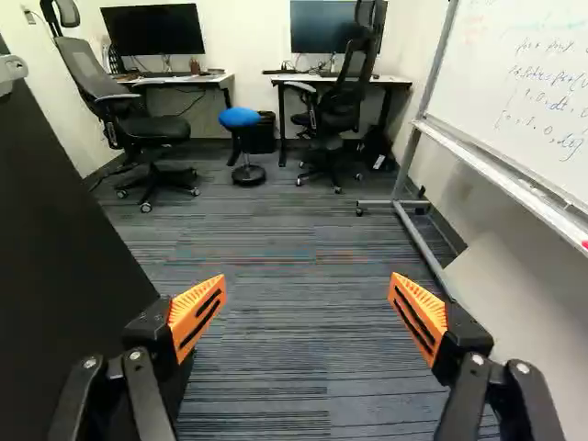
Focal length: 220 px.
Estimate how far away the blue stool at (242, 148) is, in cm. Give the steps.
Real size ≈ 61.3 cm
Opposite edges: (239, 108), (245, 186)
Size in the image = sqrt((245 - 239)^2 + (186 - 108)^2) = 78 px
Depth = focal length * real size / size in the image = 220 * 61.3 / 78 = 172.9 cm
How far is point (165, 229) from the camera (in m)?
1.536
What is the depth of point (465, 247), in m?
1.303
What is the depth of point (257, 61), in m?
2.192
